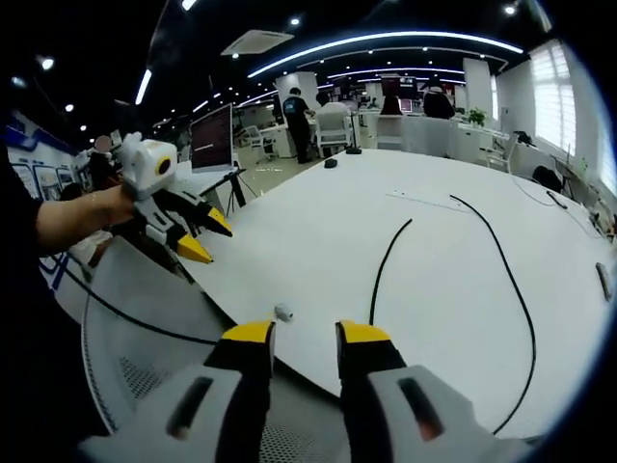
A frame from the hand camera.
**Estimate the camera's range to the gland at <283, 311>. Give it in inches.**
12.9 inches

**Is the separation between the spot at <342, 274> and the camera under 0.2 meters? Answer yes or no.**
No

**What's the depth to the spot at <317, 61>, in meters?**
4.100 meters

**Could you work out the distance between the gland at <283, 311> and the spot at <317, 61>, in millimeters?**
6167 millimeters

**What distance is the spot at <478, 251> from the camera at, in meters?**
0.351 meters

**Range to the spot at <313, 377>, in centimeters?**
23.6 centimeters

